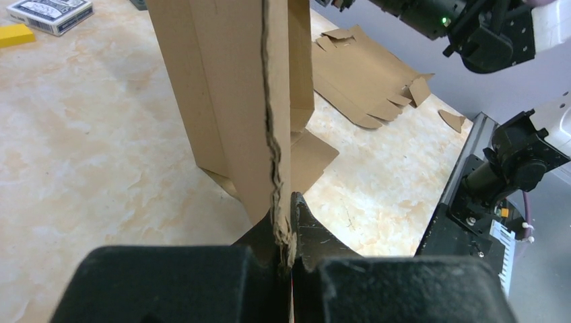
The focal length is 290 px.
Of the spot at pixel (26,115) and the spot at pixel (349,18), the one in front from the camera's view is the spot at pixel (26,115).
Measured from the camera, the spot at pixel (345,20) is 31.2 in away.
The spot at pixel (383,199) sits 17.2 in from the camera.
As the crow flies, the spot at pixel (101,118) to the spot at pixel (383,199) is 15.7 in.
